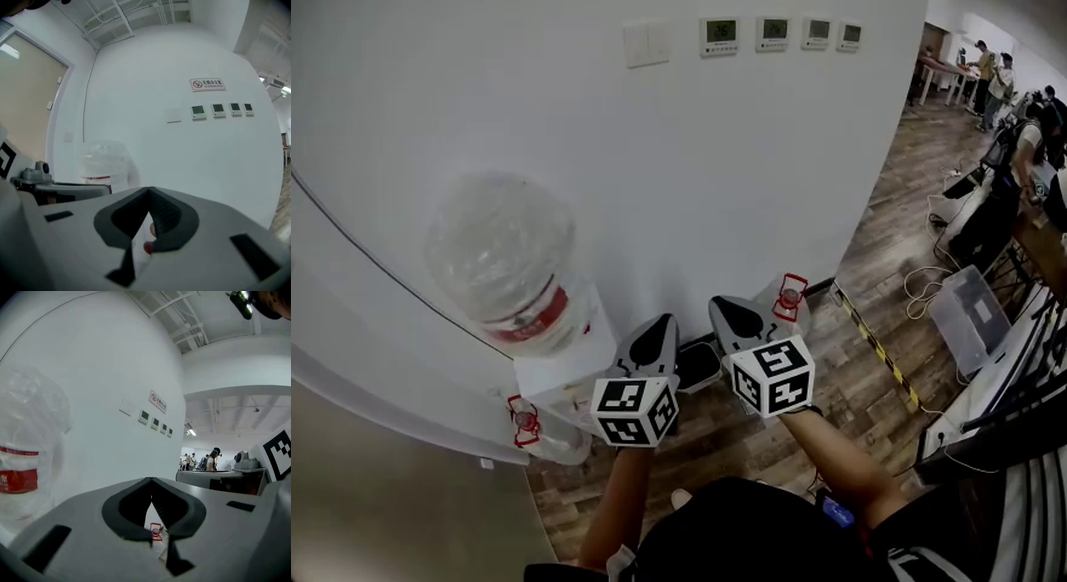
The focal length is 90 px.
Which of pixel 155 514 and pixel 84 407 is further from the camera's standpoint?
pixel 155 514

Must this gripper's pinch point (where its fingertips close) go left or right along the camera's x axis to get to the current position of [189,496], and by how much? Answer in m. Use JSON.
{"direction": "right", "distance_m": 0.023}

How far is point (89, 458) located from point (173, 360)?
152.7 centimetres

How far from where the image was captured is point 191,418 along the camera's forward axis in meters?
4.00

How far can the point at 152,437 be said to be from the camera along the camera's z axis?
2.283 ft

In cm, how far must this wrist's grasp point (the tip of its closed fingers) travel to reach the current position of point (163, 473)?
82.5

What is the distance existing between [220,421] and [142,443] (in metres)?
4.58

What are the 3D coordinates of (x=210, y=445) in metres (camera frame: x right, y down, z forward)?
(3.922, 0.543, 4.392)

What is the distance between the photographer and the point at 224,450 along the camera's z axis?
12.935 feet

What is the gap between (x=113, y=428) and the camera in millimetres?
460

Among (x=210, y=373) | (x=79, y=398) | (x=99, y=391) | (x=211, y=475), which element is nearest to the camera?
(x=211, y=475)

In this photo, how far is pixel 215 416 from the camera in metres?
3.12

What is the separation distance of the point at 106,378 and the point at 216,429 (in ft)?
18.72

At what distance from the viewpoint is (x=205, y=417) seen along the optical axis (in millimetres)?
3498

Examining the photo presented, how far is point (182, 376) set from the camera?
117.2 centimetres

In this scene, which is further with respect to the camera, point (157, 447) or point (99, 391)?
point (157, 447)

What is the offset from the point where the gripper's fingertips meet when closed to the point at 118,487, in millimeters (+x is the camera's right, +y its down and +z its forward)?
(-42, 0, -31)

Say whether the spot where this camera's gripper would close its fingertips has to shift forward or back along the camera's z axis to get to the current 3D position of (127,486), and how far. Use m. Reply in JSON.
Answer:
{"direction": "back", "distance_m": 0.027}

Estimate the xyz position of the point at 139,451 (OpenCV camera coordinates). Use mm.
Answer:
(-43, 107, 604)

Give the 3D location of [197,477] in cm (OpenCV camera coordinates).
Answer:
(7.2, 5.8, 10.2)

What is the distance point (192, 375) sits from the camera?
3.713 feet

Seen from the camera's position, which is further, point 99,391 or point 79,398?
point 99,391

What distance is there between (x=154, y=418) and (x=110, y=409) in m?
0.37

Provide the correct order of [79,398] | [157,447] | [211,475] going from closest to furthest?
[211,475], [79,398], [157,447]

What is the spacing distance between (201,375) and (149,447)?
1.38 meters

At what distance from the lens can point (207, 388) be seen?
930 millimetres

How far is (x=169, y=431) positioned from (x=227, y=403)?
3144 mm
